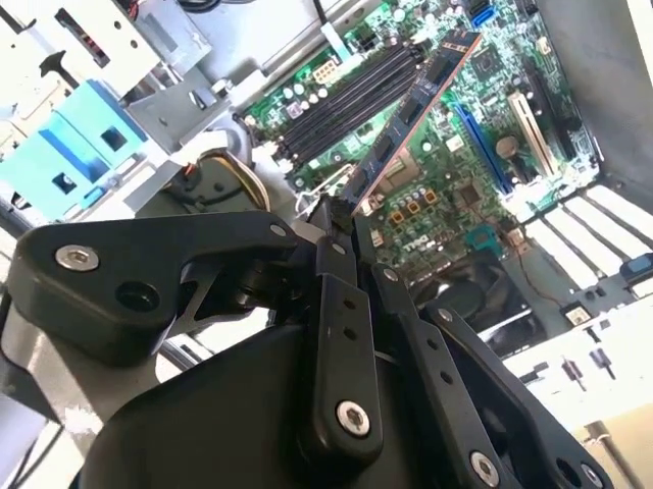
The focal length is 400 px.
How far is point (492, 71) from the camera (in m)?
0.334
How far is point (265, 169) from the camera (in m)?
0.386
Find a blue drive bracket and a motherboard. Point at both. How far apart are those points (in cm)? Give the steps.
Blue drive bracket: pixel (59, 168), depth ≈ 22.0 cm
Motherboard: pixel (502, 148), depth ≈ 36.2 cm
Difference in the image plane ≈ 30.9 cm
Depth difference = 36.2 - 22.0 = 14.2 cm
Total distance = sqrt(difference in the image plane^2 + depth difference^2) = sqrt(30.9^2 + 14.2^2) = 34.0 cm
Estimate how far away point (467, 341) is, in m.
0.105
